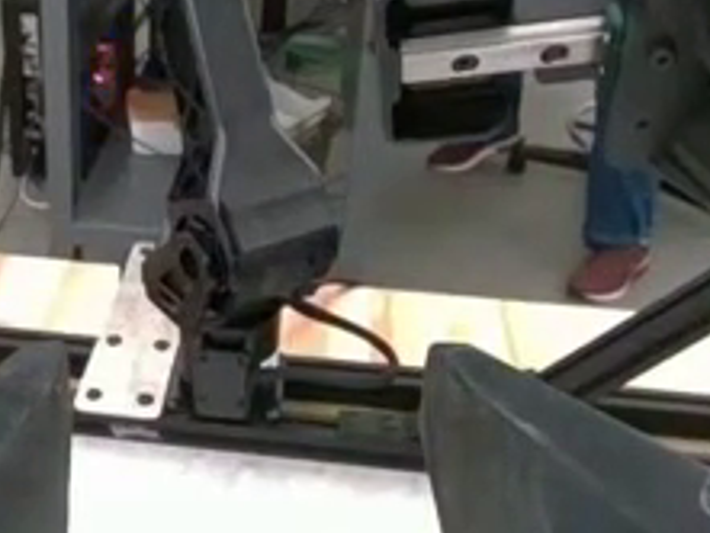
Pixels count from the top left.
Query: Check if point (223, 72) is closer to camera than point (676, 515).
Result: nope
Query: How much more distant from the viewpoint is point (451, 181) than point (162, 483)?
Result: 2.275 m
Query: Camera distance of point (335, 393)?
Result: 0.624 m
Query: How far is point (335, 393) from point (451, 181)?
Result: 2.248 m
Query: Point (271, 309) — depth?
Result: 0.562 m
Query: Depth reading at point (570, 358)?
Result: 0.580 m
